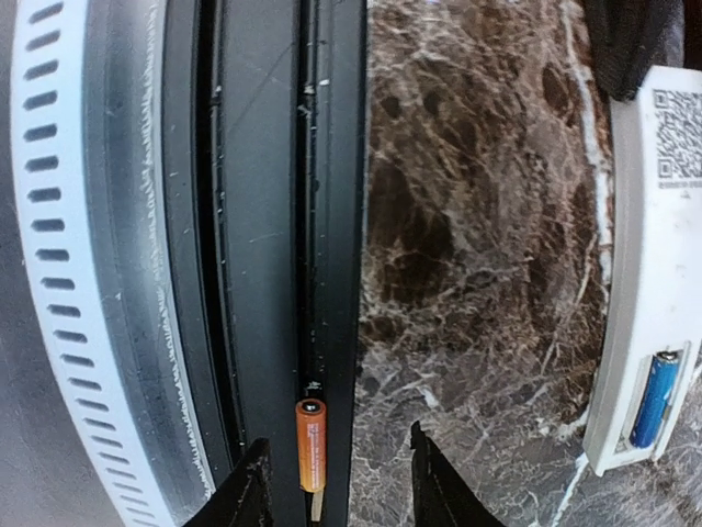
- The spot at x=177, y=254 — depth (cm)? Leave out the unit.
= 10.8
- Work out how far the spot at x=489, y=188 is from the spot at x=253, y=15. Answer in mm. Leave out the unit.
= 83
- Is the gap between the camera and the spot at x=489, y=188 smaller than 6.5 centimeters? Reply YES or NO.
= NO
